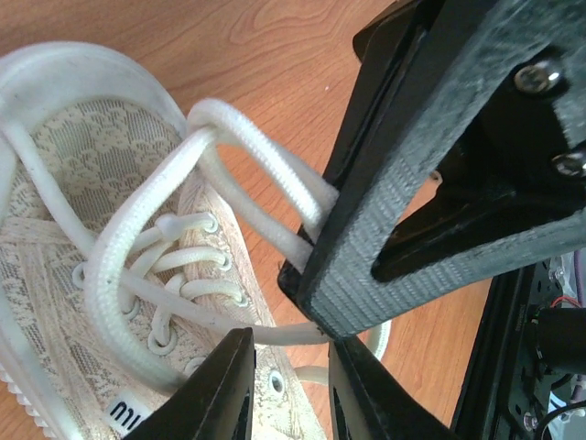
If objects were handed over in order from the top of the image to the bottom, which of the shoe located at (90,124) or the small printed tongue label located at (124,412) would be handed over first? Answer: The shoe
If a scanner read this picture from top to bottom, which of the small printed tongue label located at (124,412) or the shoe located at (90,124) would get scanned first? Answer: The shoe
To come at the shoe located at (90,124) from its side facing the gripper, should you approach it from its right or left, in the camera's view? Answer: Right
